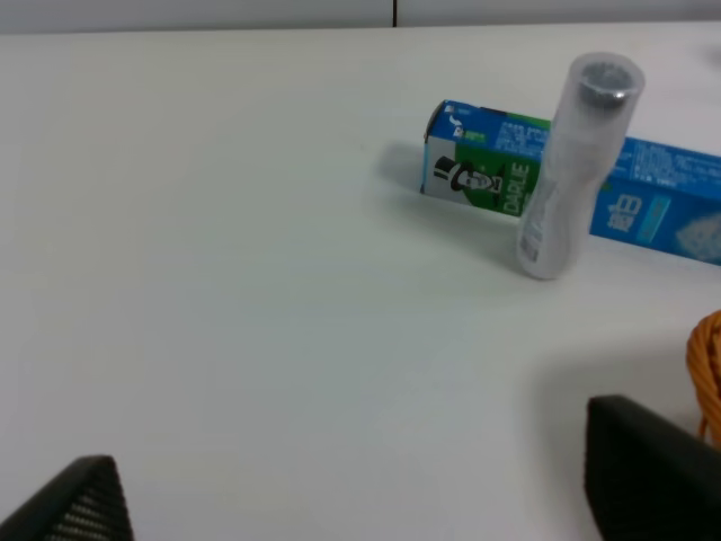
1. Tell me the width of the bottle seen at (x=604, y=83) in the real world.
3.3 centimeters
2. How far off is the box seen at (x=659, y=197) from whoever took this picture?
39.7 centimeters
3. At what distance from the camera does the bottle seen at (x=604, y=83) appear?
31.4 centimeters
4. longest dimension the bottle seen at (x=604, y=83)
13.4 centimeters
